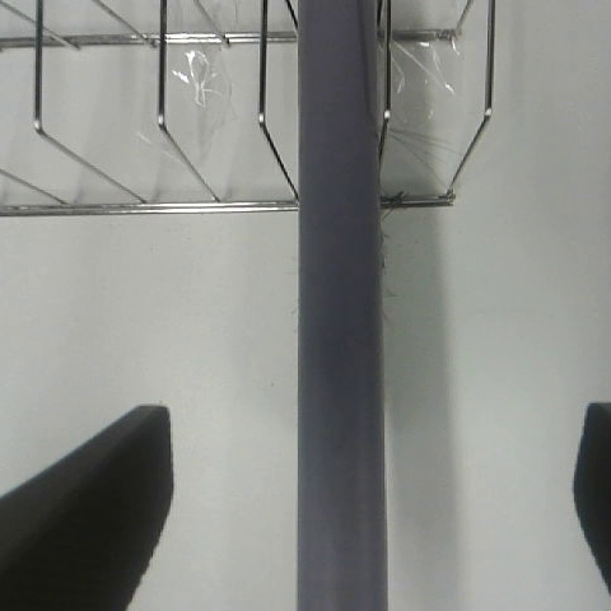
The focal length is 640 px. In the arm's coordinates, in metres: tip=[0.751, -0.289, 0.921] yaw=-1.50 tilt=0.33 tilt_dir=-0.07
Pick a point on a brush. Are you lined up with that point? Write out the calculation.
Brush: pixel (340, 382)
Where the gripper would land: (355, 369)
Error right in the image ~ -0.005 m
Error up in the image ~ -0.004 m
Image right, in the arm's axes = (cos(yaw), sin(yaw)) = (cos(-1.50), sin(-1.50)) = (0.071, -0.997)
Image up, in the arm's axes = (-sin(yaw), cos(yaw)) = (0.997, 0.071)
Move = error right * image right + error up * image up = -0.005 * (0.071, -0.997) + (-0.004) * (0.997, 0.071) = (-0.004, 0.005) m
Goal = tip + move = (0.751, -0.289) + (-0.004, 0.005) = (0.747, -0.284) m
Distance to move = sqrt((-0.004)**2 + 0.005**2) = 0.006 m
Lined up (within 0.02 m)? 0.006 < 0.02, so yes
